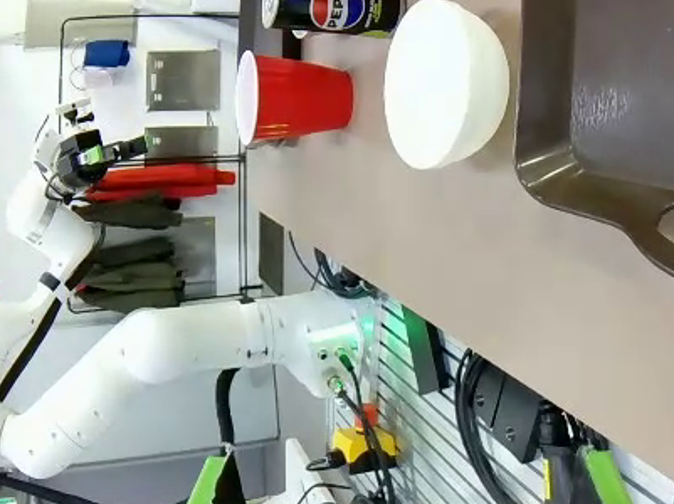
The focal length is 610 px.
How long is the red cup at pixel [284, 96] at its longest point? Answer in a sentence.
The overall length of the red cup at pixel [284, 96] works out to 4.7 inches.

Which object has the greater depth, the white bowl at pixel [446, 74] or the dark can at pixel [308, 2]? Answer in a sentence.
Depth comparison of the white bowl at pixel [446, 74] and the dark can at pixel [308, 2]: the farther is the dark can.

